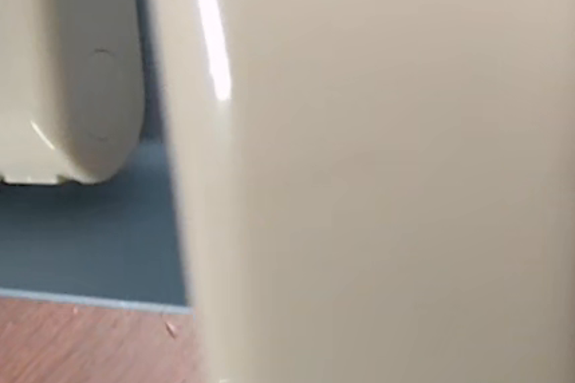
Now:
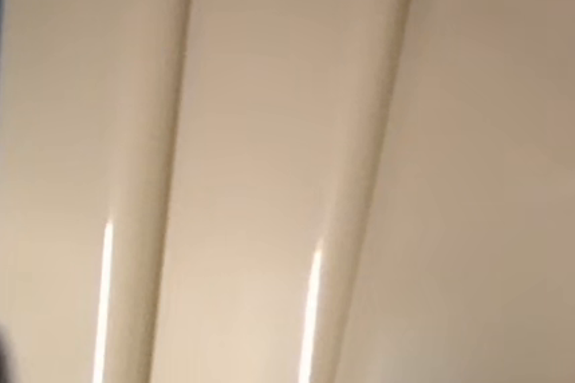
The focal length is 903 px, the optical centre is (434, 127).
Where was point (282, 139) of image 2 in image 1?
out of view
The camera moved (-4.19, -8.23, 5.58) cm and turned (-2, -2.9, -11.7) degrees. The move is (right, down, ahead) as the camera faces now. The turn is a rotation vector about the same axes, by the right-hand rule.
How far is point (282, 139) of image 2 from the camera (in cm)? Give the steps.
In image 1: out of view, so can't triangulate
Depth by eye: about 9.6 cm
